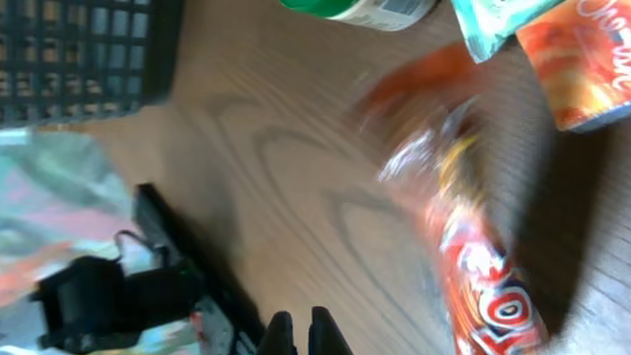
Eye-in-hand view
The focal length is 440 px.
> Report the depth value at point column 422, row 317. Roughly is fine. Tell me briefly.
That's 29 cm.
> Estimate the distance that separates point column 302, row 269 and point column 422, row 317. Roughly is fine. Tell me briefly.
It's about 12 cm.
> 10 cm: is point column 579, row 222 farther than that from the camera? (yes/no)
yes
